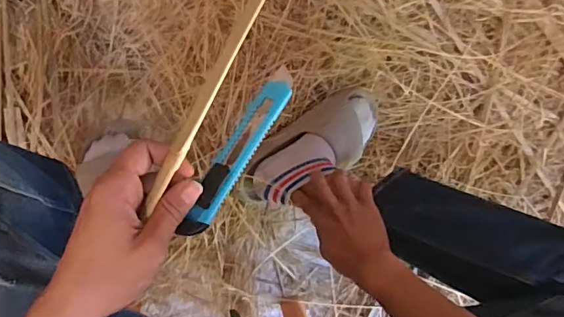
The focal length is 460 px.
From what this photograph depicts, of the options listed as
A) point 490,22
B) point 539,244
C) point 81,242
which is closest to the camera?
point 81,242

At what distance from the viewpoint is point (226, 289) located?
751 mm

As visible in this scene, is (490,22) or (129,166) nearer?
(129,166)

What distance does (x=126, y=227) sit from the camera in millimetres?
299

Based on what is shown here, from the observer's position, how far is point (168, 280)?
75.9 centimetres

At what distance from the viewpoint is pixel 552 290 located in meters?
0.521

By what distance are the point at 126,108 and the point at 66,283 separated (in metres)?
0.558

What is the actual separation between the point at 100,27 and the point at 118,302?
1.946 feet

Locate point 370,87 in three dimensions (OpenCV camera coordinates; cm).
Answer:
(15.2, -12.3, 81.2)

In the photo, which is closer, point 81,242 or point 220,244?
point 81,242

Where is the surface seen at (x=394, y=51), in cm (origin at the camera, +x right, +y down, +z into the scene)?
(18.9, -18.2, 79.4)

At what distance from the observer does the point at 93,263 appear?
287mm

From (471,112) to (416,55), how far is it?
0.142 meters

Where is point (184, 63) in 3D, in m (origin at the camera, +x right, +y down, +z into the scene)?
(-0.163, -0.159, 0.745)

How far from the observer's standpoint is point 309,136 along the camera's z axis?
746 millimetres

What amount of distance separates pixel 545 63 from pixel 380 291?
0.598 metres

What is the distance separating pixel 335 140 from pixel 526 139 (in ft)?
1.259

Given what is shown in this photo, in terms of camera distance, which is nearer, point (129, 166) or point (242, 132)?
point (129, 166)

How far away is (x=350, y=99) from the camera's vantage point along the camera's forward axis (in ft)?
2.578

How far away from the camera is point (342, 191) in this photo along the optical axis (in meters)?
0.634

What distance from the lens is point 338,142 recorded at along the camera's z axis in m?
0.739

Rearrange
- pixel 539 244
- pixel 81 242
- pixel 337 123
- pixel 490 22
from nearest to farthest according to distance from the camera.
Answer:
pixel 81 242 → pixel 539 244 → pixel 337 123 → pixel 490 22

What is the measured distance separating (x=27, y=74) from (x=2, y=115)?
0.078m
